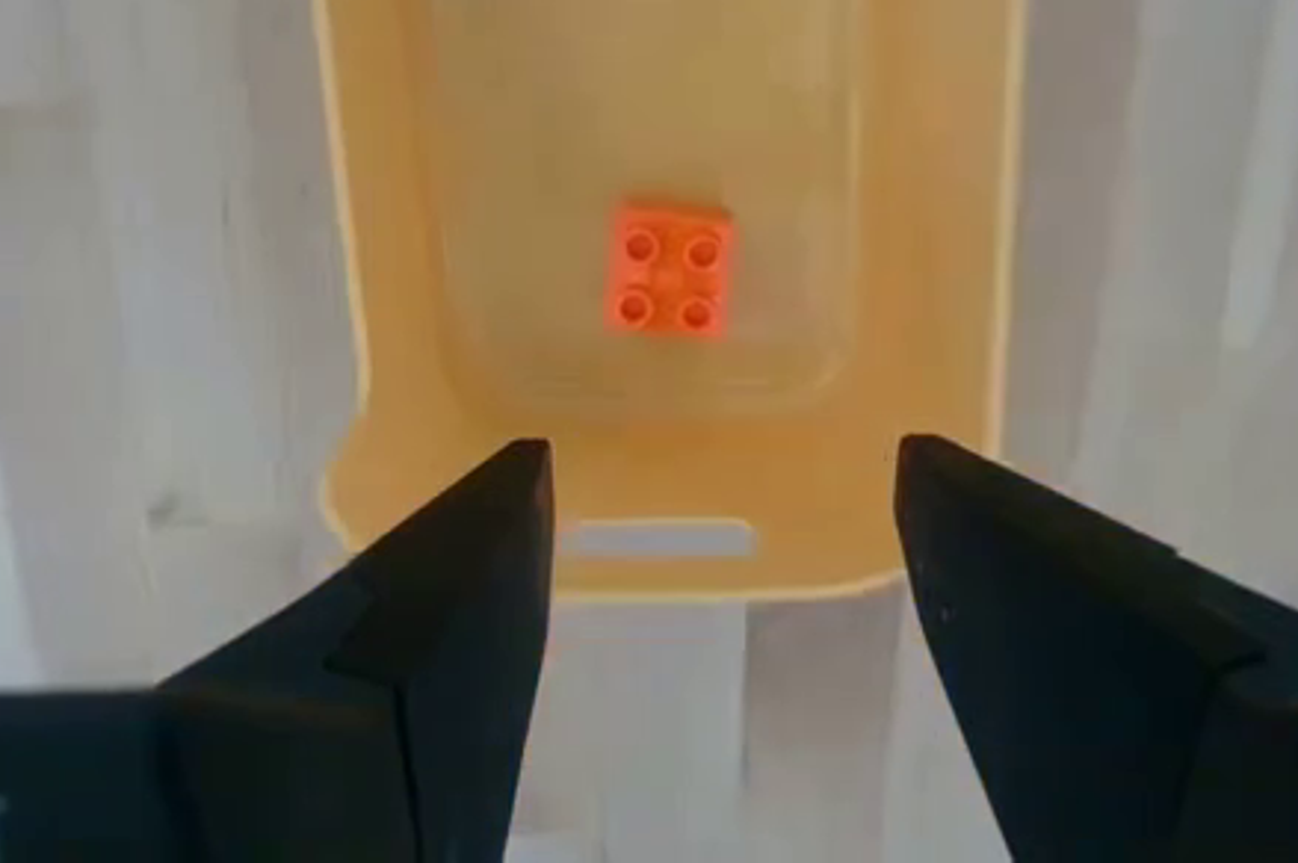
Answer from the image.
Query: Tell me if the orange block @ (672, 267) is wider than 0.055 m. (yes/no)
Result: No.
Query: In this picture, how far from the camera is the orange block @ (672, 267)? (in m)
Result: 0.252 m.
